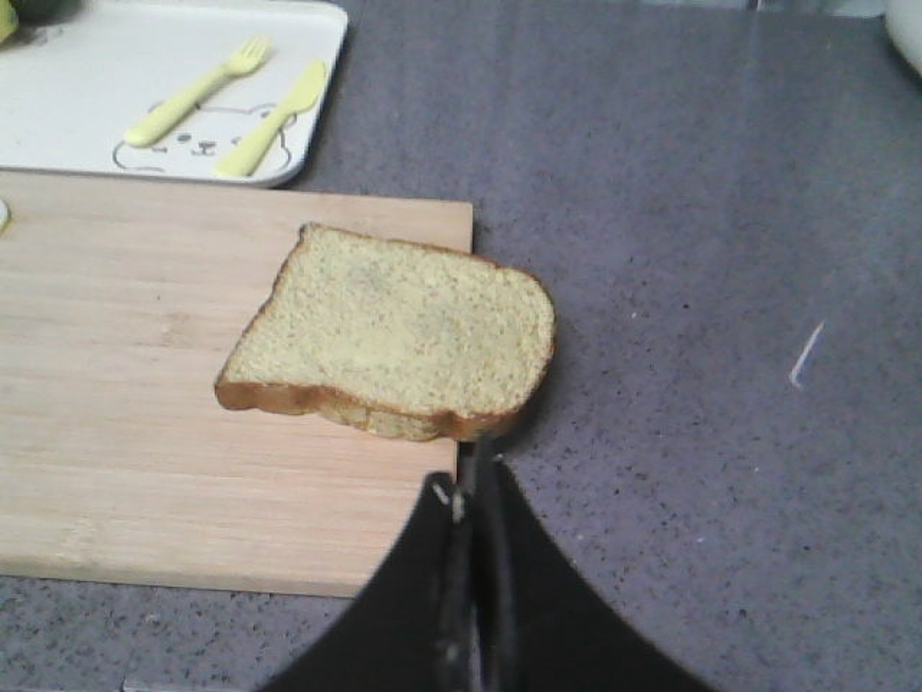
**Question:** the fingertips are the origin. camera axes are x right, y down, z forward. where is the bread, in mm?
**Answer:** (-33, -28, 215)

